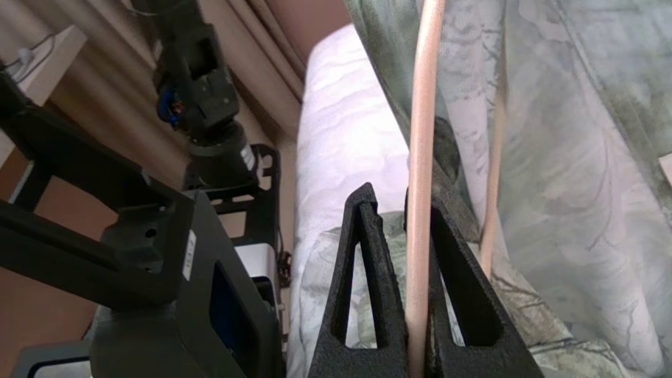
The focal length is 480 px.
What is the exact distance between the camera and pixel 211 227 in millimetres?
402

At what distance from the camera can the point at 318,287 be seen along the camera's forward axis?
1.785 ft

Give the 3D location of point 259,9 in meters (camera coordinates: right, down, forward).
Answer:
(-0.253, -0.588, 1.612)

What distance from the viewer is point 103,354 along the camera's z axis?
1.008 ft

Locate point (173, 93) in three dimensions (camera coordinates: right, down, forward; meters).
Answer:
(-0.207, -0.120, 0.620)

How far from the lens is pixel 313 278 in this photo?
55.7cm

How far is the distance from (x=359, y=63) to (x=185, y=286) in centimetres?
62.0

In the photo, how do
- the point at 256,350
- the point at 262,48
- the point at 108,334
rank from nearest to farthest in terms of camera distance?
1. the point at 108,334
2. the point at 256,350
3. the point at 262,48

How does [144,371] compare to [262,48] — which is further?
[262,48]

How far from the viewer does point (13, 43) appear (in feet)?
5.10

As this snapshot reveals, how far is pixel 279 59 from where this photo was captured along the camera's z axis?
1722 mm

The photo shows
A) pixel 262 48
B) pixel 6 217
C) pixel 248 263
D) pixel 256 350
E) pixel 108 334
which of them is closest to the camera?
pixel 6 217

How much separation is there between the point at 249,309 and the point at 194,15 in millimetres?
343

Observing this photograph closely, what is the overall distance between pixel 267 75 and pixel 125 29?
0.51 metres

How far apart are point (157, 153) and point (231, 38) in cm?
60.2

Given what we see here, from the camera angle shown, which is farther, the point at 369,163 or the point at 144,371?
the point at 369,163

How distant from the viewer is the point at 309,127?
82.4cm

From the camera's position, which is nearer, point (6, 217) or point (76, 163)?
point (6, 217)

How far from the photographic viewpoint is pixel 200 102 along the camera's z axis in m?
0.63

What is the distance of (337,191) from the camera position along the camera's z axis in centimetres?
66.0

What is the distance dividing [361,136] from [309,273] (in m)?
0.25

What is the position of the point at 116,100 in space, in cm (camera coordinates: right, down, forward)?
(-79.8, -31.8, 177.8)

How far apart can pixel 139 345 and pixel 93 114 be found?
1663 mm
